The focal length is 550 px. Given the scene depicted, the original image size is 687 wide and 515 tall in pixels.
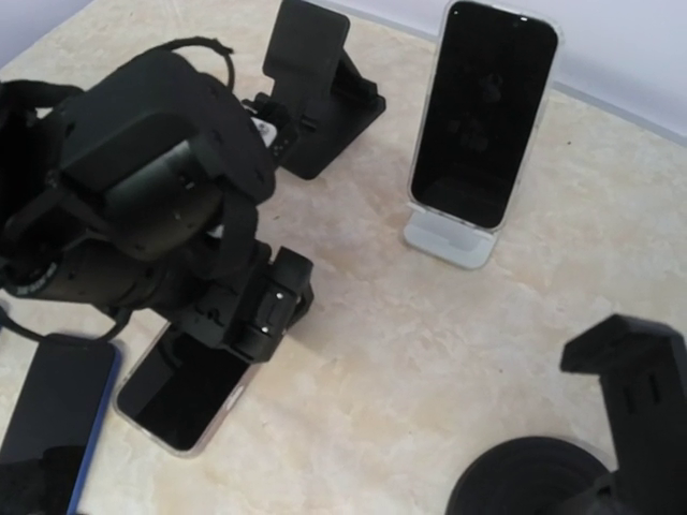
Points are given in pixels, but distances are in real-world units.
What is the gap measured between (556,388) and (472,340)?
0.214ft

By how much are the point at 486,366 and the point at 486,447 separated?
56 millimetres

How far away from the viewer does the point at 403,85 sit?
0.514 meters

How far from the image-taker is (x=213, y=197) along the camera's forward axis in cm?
19.2

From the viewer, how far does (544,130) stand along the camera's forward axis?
469mm

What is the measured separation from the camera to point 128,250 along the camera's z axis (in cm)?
20.2

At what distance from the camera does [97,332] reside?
1.287 feet

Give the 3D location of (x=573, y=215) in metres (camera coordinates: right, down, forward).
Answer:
(0.189, -0.034, 0.418)

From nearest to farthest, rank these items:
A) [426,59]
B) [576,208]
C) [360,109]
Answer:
[576,208], [360,109], [426,59]

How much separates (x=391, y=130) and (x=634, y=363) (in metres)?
0.374

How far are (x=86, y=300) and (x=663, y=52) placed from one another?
0.497 metres

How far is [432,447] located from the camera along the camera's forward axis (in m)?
0.331

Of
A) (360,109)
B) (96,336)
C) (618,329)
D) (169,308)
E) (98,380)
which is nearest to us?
(618,329)

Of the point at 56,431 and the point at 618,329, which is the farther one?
the point at 56,431

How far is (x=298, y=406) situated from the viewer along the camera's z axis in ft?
1.155

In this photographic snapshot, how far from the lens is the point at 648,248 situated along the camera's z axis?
396 millimetres

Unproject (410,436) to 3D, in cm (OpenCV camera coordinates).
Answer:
(4.6, 11.3, 33.6)

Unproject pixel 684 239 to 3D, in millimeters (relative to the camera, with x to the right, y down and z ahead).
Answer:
(279, -15, 397)

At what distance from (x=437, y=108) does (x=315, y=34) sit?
119mm

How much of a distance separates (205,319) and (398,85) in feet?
1.064

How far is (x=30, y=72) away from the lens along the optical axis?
58.9 centimetres

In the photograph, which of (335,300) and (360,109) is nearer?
(335,300)

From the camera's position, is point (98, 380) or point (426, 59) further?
point (426, 59)
